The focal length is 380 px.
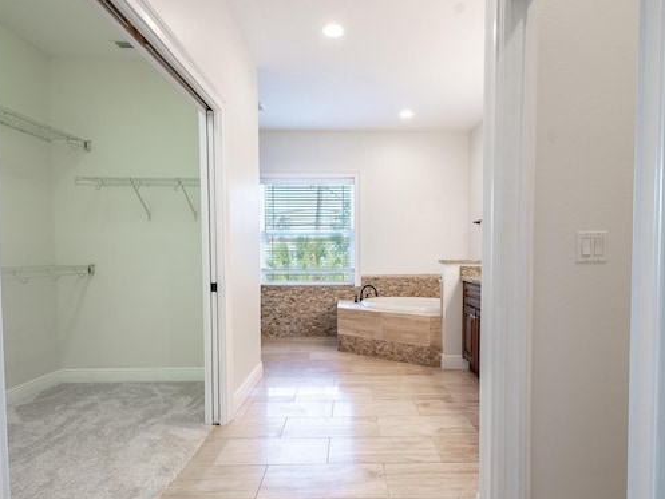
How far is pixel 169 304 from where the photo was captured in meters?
3.29

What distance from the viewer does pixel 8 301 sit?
2.82 m

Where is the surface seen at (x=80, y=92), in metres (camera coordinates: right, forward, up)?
(-2.10, 3.24, 1.30)

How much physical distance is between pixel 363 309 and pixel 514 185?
9.91ft

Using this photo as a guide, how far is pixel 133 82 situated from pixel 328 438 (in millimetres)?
3197

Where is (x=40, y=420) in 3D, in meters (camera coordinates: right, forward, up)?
(-1.95, 2.52, -1.15)

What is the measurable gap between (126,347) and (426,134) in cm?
430

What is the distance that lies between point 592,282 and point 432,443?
134cm

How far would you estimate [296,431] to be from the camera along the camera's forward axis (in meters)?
2.38

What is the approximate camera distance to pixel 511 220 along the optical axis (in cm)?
140

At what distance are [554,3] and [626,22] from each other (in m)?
0.28

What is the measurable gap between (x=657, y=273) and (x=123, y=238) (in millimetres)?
3541

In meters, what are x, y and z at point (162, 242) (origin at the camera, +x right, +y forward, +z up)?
(-1.46, 3.30, 0.05)

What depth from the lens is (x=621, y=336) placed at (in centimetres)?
145

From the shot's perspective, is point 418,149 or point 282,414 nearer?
point 282,414

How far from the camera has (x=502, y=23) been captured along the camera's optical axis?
1.39 meters

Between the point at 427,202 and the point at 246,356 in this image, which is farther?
the point at 427,202

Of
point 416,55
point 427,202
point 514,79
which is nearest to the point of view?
point 514,79

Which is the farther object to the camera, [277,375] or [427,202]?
[427,202]

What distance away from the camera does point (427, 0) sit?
2507mm

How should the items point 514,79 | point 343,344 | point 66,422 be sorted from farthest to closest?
point 343,344
point 66,422
point 514,79

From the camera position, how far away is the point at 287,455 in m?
2.10

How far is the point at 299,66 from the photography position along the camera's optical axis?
340 centimetres
